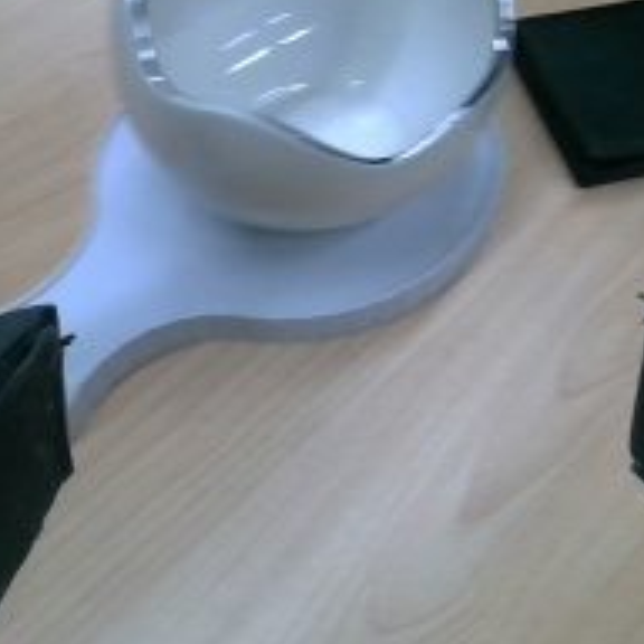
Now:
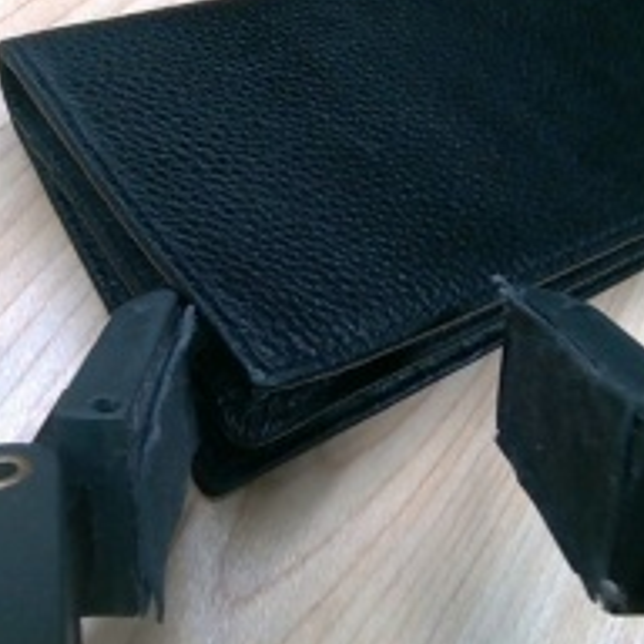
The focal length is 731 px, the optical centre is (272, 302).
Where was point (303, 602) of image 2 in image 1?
out of view
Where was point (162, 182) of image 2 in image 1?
out of view
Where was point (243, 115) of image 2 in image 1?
out of view
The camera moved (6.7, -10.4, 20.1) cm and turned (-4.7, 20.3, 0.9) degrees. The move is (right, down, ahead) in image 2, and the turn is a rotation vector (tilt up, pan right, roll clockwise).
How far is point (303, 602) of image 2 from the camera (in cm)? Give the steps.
Match in image 1: out of view, so can't triangulate
Estimated depth ≈ 11.7 cm
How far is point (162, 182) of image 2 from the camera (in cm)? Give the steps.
Match in image 1: out of view, so can't triangulate
Estimated depth ≈ 10.8 cm
